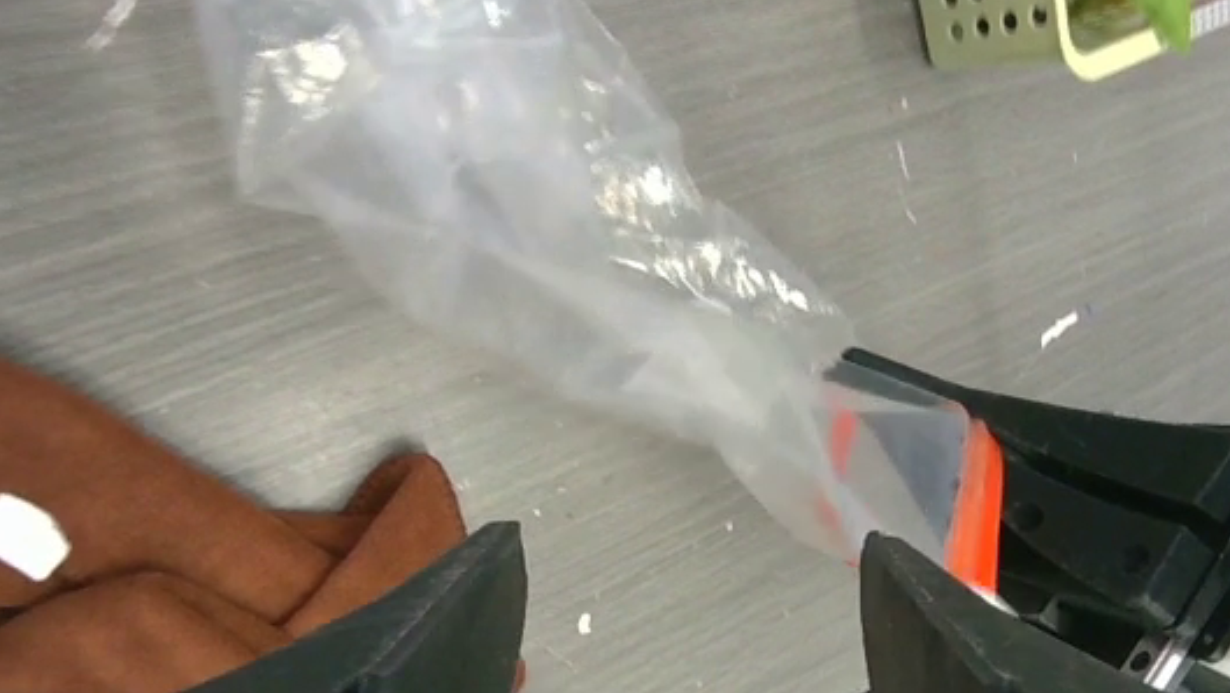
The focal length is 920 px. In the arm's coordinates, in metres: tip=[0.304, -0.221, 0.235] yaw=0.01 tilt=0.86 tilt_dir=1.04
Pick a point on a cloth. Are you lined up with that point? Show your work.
Cloth: pixel (182, 582)
Going straight down, the gripper lands at: (393, 394)
Error right in the picture ≈ -0.074 m
Error up in the picture ≈ -0.054 m
Picture right, in the arm's axes = (cos(yaw), sin(yaw)) = (cos(0.01), sin(0.01)) = (1.000, 0.010)
Picture up, in the arm's axes = (-sin(yaw), cos(yaw)) = (-0.010, 1.000)
Move = error right × picture right + error up × picture up = -0.074 × (1.000, 0.010) + (-0.054) × (-0.010, 1.000) = (-0.073, -0.055) m
New position = tip + move = (0.304, -0.221) + (-0.073, -0.055) = (0.231, -0.276) m
Length of the move = √((-0.073)² + (-0.055)²) = 0.091 m
Lined up (within 0.02 m)? 0.091 ≥ 0.02, so no
